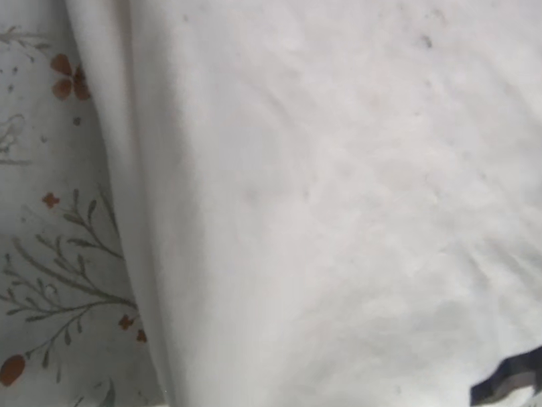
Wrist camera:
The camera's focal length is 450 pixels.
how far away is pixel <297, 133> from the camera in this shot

~0.132 meters

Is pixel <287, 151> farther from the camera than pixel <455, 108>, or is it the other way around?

Pixel <455, 108>

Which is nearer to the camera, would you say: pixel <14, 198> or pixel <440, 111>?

Pixel <14, 198>

